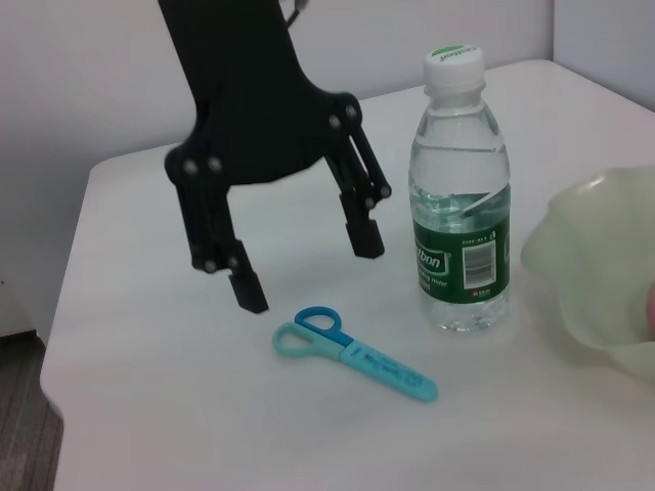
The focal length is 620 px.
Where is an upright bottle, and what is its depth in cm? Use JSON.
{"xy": [460, 194], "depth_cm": 35.3}
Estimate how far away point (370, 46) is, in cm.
78.2
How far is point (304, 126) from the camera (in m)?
0.26
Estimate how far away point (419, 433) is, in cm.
34.8
